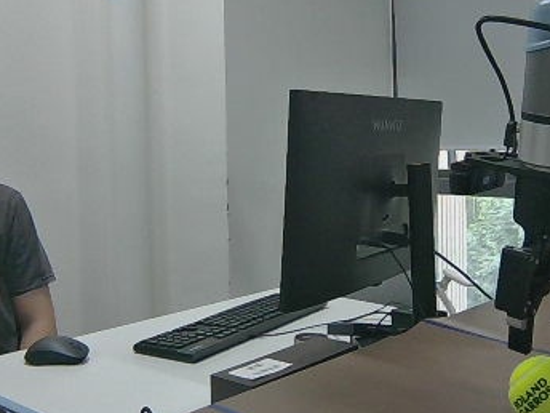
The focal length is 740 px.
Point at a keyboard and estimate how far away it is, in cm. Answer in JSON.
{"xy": [200, 338], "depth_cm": 133.7}
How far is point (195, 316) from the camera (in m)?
1.550
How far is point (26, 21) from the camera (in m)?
2.530
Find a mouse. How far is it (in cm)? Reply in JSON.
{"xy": [55, 349], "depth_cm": 125.3}
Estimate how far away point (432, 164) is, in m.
1.414
